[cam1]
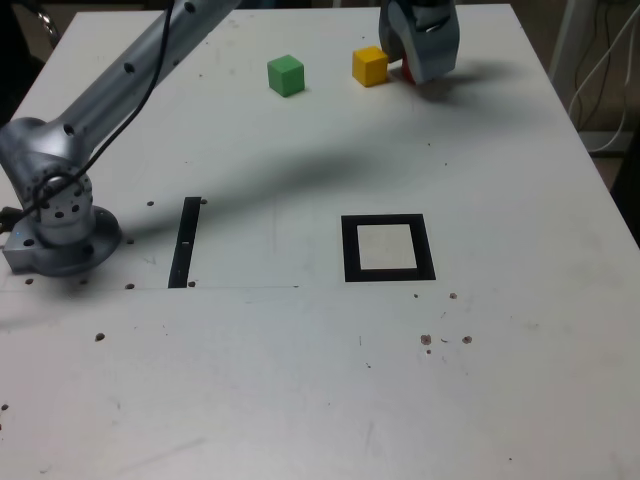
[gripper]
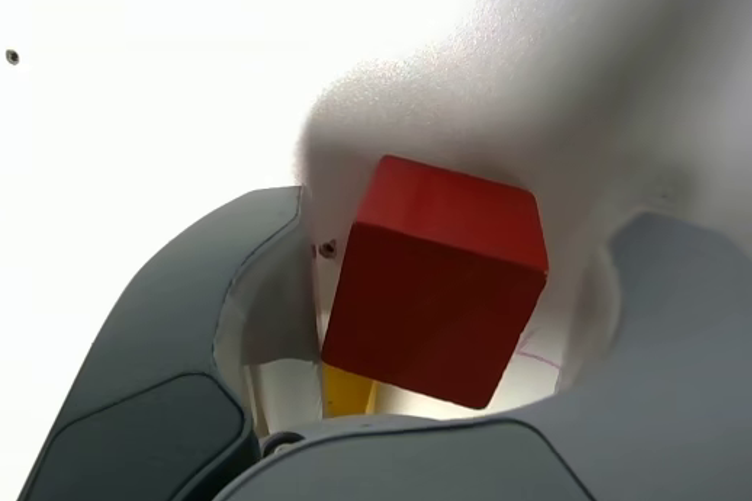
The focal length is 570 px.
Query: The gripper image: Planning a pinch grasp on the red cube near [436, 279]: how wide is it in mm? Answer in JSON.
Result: {"answer_mm": 38}
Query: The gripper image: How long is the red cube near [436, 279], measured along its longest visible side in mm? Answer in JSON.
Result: {"answer_mm": 54}
